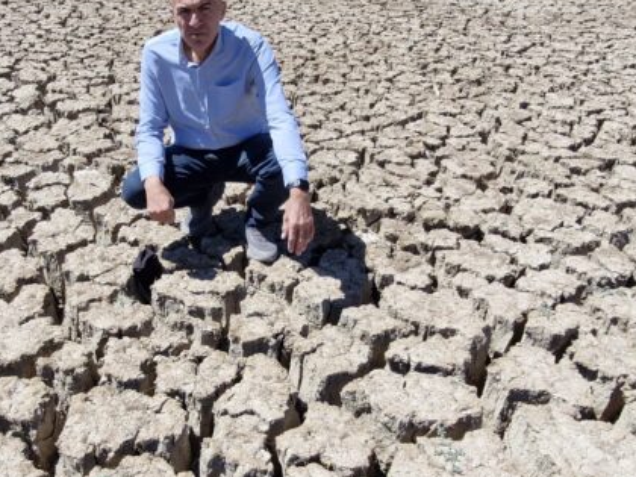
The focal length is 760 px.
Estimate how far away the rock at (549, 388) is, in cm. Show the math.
Edges: (481, 399), (614, 384)
True size: about 35.3 cm
Size in pixels = sqrt((614 - 481)^2 + (399 - 384)^2) = 134 px
Distance = focal length * true size / size in pixels = 760 * 35.3 / 134 = 200.2 cm
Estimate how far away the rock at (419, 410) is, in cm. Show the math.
Edges: (340, 399), (482, 413)
True size: about 37.3 cm
Size in pixels = sqrt((482 - 340)^2 + (413 - 399)^2) = 143 px
Distance = focal length * true size / size in pixels = 760 * 37.3 / 143 = 198.2 cm
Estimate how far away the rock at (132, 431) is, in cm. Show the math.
Edges: (56, 442), (191, 435)
True size: about 34.0 cm
Size in pixels = sqrt((191 - 56)^2 + (442 - 435)^2) = 135 px
Distance = focal length * true size / size in pixels = 760 * 34.0 / 135 = 191.4 cm
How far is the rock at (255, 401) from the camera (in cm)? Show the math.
Edges: (212, 407), (297, 407)
True size: about 22.4 cm
Size in pixels = 297 - 212 = 85 px
Distance = focal length * true size / size in pixels = 760 * 22.4 / 85 = 200.3 cm
